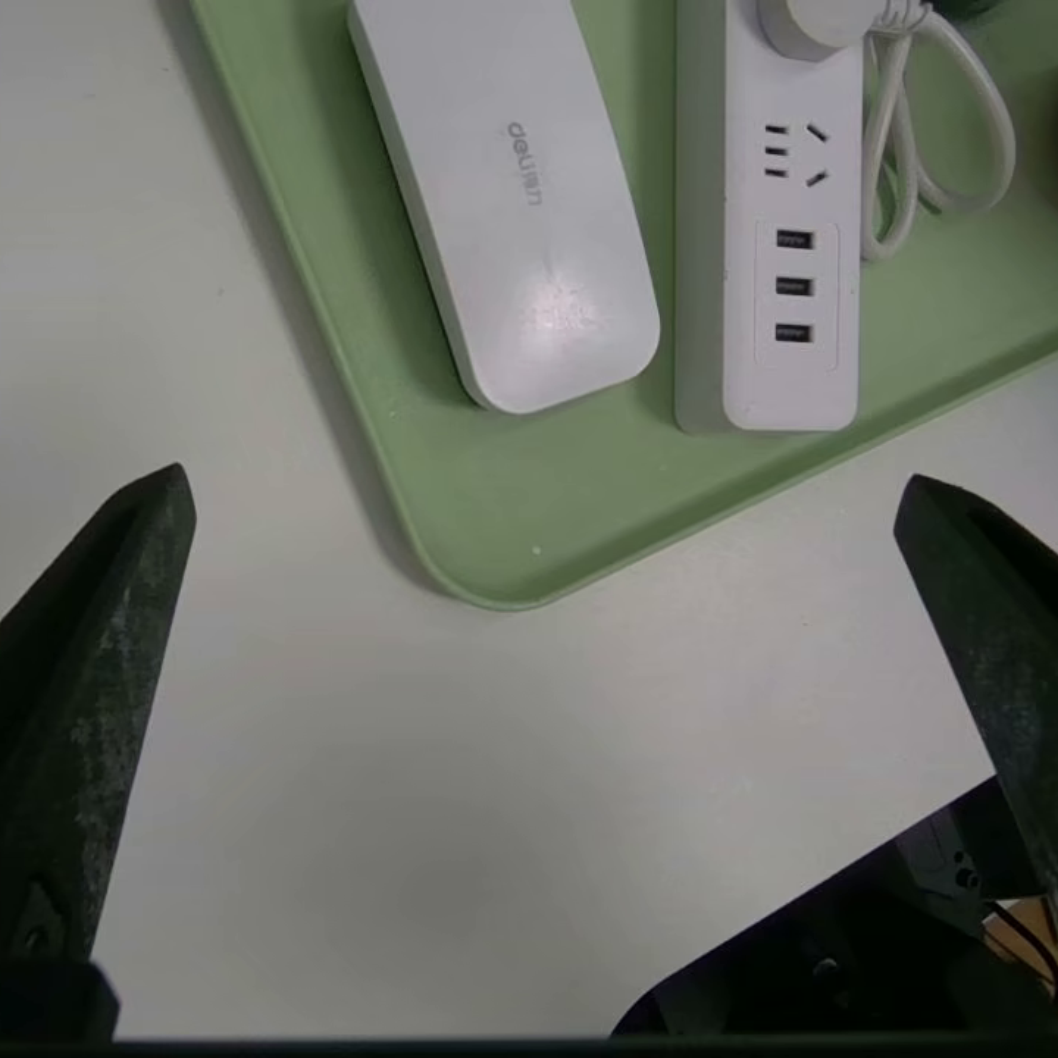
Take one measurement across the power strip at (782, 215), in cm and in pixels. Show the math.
Real span ≈ 5.6 cm
Edge pixels: (678, 215), (862, 216)
Apparent span = √((862 - 678)² + (216 - 215)²) = 184 px
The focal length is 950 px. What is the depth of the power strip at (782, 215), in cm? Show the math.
Depth = focal length · real span / apparent span = 950 · 5.6 / 184 = 28.9 cm
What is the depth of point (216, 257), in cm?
26.6
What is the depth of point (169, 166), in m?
0.26
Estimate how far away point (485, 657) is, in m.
0.29
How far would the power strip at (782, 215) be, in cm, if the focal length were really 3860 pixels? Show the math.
Depth = focal length · real span / apparent span = 3860 · 5.6 / 184 = 117.5 cm
